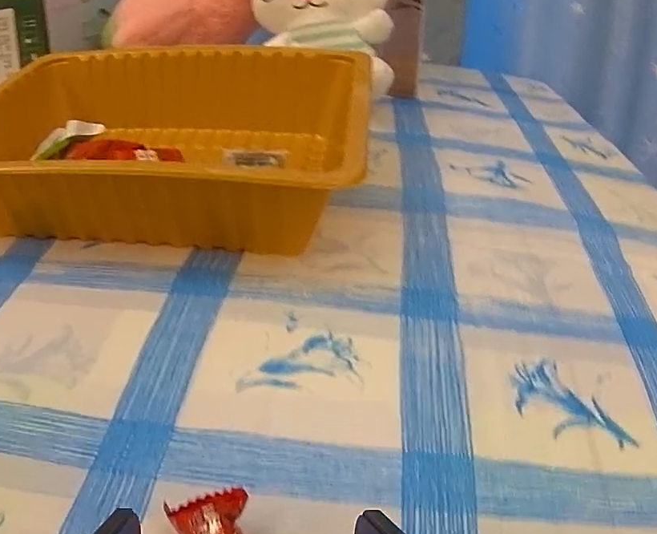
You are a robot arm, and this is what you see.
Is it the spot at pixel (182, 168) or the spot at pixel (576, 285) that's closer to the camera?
That would be the spot at pixel (182, 168).
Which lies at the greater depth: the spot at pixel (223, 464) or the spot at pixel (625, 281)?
I'd go with the spot at pixel (625, 281).
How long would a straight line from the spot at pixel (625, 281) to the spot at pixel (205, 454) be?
Approximately 27.1 centimetres.
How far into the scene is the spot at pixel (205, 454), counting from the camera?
It's 21.3 centimetres away.
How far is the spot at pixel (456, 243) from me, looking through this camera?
35.5 centimetres from the camera.
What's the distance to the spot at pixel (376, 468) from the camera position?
I'd say 21.3 centimetres.
